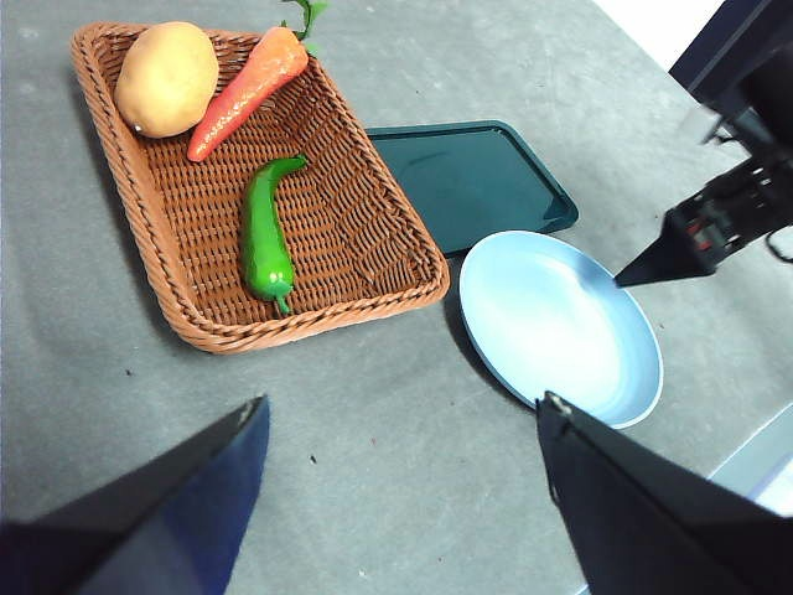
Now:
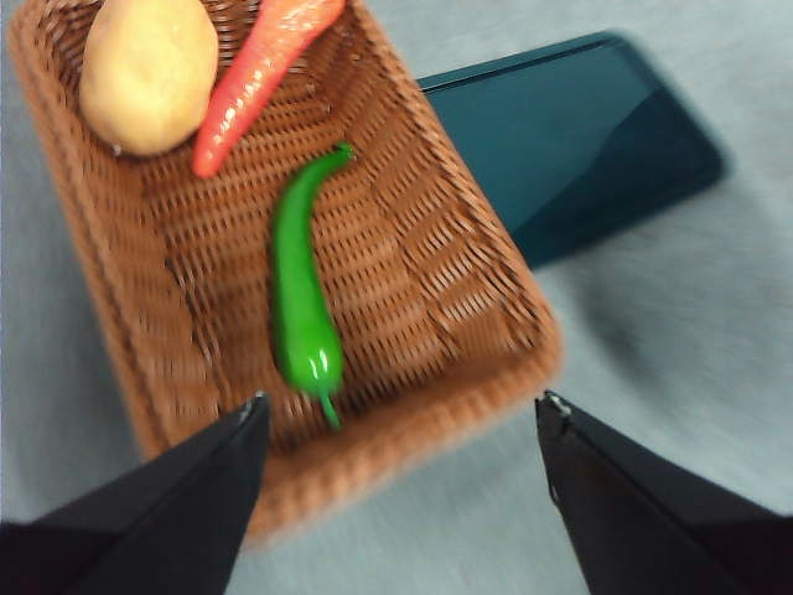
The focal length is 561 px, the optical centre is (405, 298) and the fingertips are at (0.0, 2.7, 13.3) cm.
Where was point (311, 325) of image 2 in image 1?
[273, 250]
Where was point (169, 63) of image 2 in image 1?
[188, 72]
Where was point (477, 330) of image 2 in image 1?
[390, 275]
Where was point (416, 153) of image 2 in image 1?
[353, 159]
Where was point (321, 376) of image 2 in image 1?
[278, 284]
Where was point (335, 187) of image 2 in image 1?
[291, 183]
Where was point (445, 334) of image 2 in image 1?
[366, 282]
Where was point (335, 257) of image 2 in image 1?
[288, 225]
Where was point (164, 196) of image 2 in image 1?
[163, 169]
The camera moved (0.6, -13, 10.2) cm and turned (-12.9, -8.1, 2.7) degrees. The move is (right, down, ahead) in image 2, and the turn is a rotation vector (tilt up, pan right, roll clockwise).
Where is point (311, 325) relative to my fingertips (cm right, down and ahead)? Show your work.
In image 1: (273, 250)
Lens distortion: small
With the camera's turn undone = (273, 250) rotated by (12.9, 8.1, -2.7) degrees = (346, 125)
Shift in y = 125 - 325 = -200 px
Pixels from centre = 125 - 298 = -173 px
Depth = (focal length × move down - pixels from centre × move ahead) / shift = (561 × (-13) - (-173) × 10.2) / (-200) = (-7293 - (-1764.6)) / (-200) = -5528.4 / (-200) = 27.6 cm
Right of the camera = (x - centre x) × depth / focal length = (311 - 405) × 27.6 / 561 = -4.6 cm
Down from the camera = (y - centre y) × depth / focal length = (325 - 298) × 27.6 / 561 = 1.3 cm
From the fingertips = (right, down, depth) - fingertips = (-4.6, 1.3, 27.6) - (0.0, 2.7, 13.3) = (-4.6, -1.4, 14.3) cm
Between the fingers? no
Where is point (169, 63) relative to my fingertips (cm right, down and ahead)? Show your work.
In image 1: (188, 72)
Lens distortion: small
With the camera's turn undone = (188, 72) rotated by (12.9, 8.1, -2.7) degrees = (241, -67)
Shift in y = -67 - 63 = -130 px
Pixels from centre = -67 - 298 = -365 px
Depth = (focal length × move down - pixels from centre × move ahead) / shift = (561 × (-13) - (-365) × 10.2) / (-130) = (-7293 - (-3723)) / (-130) = -3570 / (-130) = 27.5 cm
Right of the camera = (x - centre x) × depth / focal length = (169 - 405) × 27.5 / 561 = -11.6 cm
Down from the camera = (y - centre y) × depth / focal length = (63 - 298) × 27.5 / 561 = -11.5 cm
From the fingertips = (right, down, depth) - fingertips = (-11.6, -11.5, 27.5) - (0.0, 2.7, 13.3) = (-11.6, -14.2, 14.2) cm
Between the fingers? no
